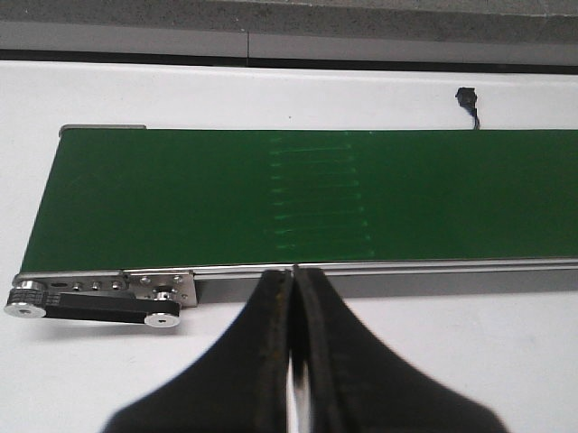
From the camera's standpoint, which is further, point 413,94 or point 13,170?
point 413,94

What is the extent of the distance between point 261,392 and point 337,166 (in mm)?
361

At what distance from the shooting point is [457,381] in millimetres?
377

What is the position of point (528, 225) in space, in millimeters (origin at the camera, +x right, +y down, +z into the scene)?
(208, 26, 389)

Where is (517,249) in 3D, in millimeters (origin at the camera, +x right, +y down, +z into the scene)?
(191, 45, 374)

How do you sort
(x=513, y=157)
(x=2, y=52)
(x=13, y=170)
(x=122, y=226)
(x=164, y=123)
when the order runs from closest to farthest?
(x=122, y=226) → (x=513, y=157) → (x=13, y=170) → (x=164, y=123) → (x=2, y=52)

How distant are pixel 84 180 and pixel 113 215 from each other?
0.155 ft

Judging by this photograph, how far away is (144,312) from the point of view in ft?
1.128

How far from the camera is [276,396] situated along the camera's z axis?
63 millimetres

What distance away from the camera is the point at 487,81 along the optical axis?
0.616 m

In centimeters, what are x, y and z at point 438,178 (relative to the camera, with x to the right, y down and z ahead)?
(13.9, -1.7, 41.4)

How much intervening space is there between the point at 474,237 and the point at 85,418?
342 millimetres

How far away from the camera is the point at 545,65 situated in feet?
2.075

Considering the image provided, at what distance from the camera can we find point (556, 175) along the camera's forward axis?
42.7 centimetres

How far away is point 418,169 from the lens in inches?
16.51

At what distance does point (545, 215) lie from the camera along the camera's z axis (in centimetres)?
39.7

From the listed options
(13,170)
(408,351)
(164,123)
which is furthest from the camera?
(164,123)

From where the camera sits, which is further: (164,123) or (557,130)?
(164,123)

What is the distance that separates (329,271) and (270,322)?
28.1 cm

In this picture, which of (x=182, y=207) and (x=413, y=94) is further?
(x=413, y=94)

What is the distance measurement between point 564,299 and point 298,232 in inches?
10.69

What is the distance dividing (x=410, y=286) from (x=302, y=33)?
33.2 cm

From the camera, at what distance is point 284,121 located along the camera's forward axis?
54.4 centimetres
